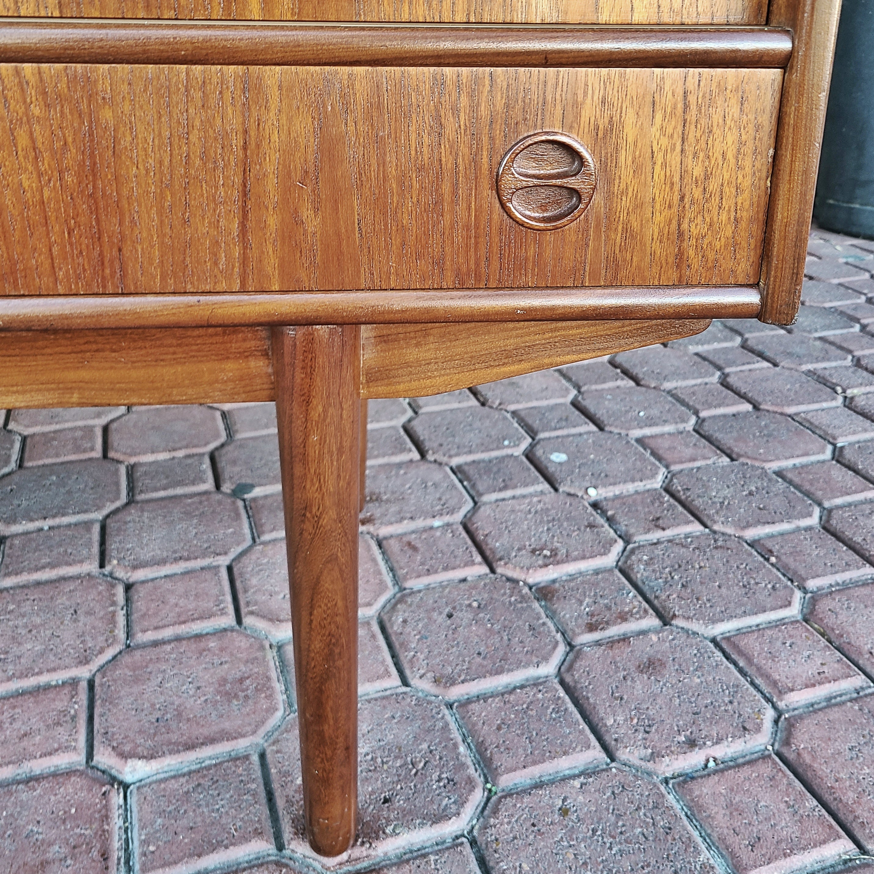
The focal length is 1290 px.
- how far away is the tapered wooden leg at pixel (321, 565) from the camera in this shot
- 28.8 in.
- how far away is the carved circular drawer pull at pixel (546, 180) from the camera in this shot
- 25.4 in.
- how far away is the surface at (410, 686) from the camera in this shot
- 40.4 in.
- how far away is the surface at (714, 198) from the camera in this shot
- 25.8 in.
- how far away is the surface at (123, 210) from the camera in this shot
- 24.7 in.
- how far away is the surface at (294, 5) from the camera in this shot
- 24.1 in.
